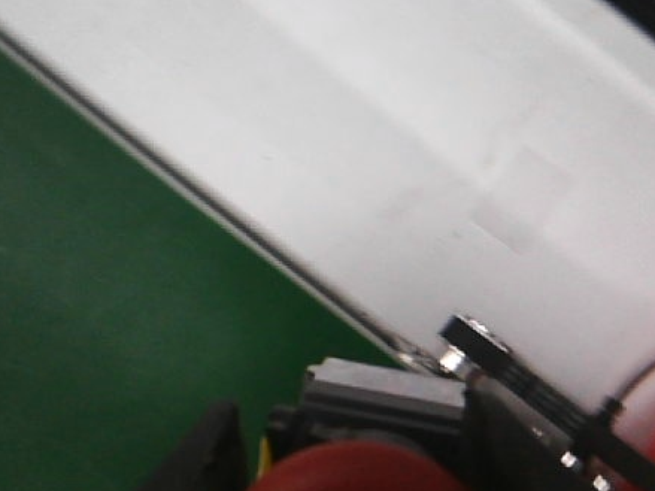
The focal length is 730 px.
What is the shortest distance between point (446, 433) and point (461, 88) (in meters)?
0.23

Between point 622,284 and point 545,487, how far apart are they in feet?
0.81

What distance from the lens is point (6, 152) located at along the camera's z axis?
24.0 cm

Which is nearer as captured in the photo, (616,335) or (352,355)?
(352,355)

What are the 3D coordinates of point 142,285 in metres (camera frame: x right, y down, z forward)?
(-0.060, 0.013, 0.239)

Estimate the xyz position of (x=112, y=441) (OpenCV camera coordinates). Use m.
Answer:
(-0.069, 0.063, 0.238)

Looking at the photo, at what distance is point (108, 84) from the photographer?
0.31 meters

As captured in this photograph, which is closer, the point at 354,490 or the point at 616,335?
the point at 354,490

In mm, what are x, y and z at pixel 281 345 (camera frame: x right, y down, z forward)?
(-15, 32, 239)

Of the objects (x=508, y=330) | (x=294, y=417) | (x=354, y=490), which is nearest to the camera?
(x=354, y=490)

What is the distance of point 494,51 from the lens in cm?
31.2

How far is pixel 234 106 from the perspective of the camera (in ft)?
1.01

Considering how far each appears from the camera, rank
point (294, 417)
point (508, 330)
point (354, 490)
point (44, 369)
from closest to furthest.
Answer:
point (354, 490) < point (294, 417) < point (44, 369) < point (508, 330)

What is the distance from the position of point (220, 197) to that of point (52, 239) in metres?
0.08

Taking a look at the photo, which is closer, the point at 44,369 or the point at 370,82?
the point at 44,369

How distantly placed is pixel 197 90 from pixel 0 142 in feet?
0.30

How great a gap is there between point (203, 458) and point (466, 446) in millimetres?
38

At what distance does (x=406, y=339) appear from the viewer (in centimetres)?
30.4

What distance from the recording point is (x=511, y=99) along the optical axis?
1.022 ft

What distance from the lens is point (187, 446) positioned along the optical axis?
0.314 feet

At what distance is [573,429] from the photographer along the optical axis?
0.830 feet

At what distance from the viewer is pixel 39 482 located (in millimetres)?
237

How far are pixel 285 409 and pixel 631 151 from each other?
9.78 inches
